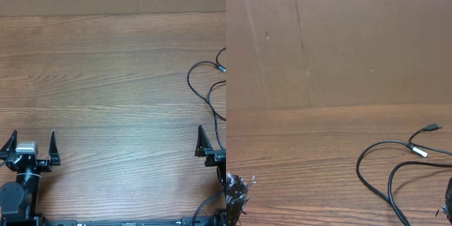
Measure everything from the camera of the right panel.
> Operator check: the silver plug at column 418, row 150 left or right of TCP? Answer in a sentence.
The side of the gripper that the silver plug at column 418, row 150 is on is the right.
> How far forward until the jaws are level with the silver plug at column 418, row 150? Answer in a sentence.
Projected onto the approach axis, the distance from the fingertips to the silver plug at column 418, row 150 comes to 264 mm.
